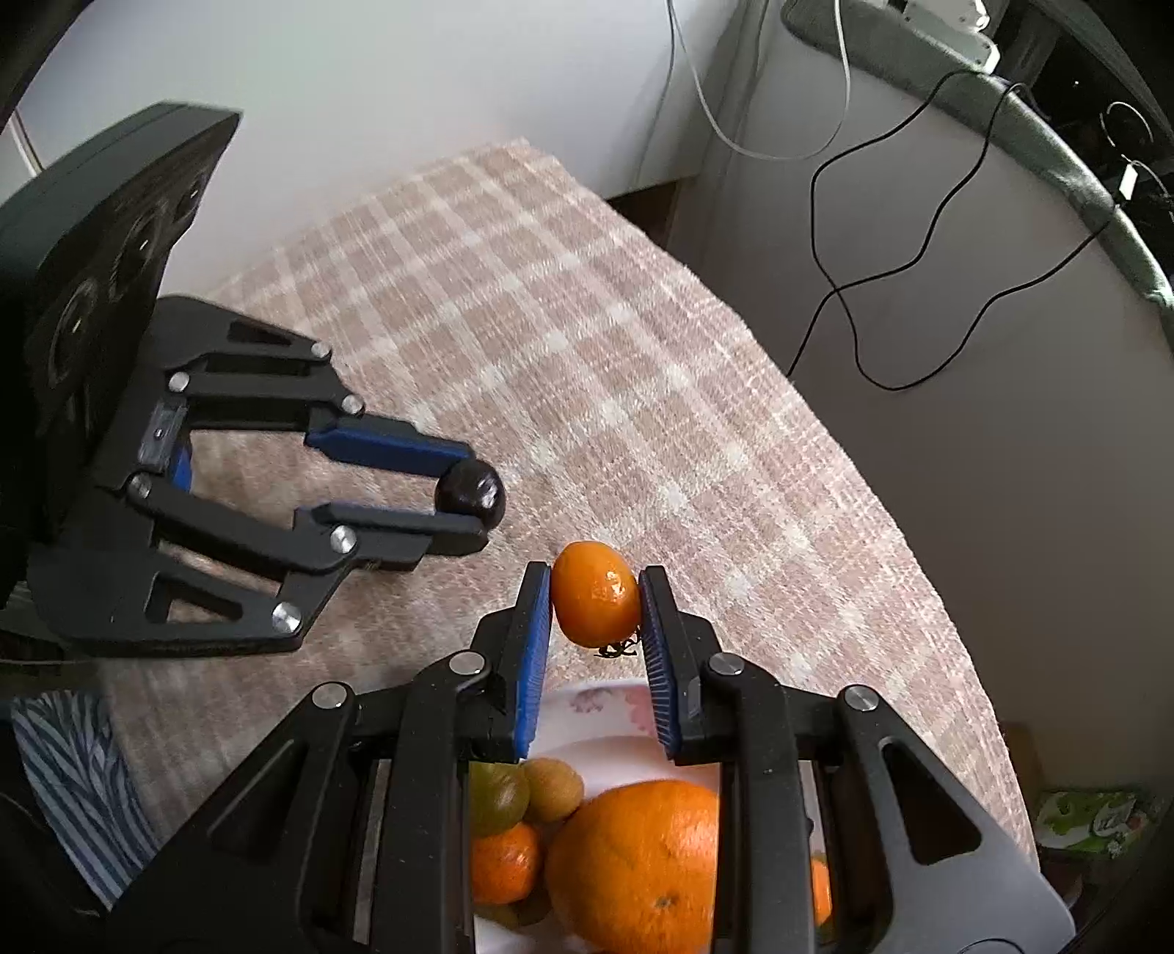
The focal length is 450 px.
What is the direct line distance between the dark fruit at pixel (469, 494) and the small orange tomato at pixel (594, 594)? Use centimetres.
Around 5.5 centimetres
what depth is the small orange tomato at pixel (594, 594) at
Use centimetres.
Around 10.8 centimetres
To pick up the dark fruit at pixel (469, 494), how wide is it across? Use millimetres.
Around 23 millimetres
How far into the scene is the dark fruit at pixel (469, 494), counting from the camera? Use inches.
Around 5.5 inches
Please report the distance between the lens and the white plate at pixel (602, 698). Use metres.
Around 0.134 metres
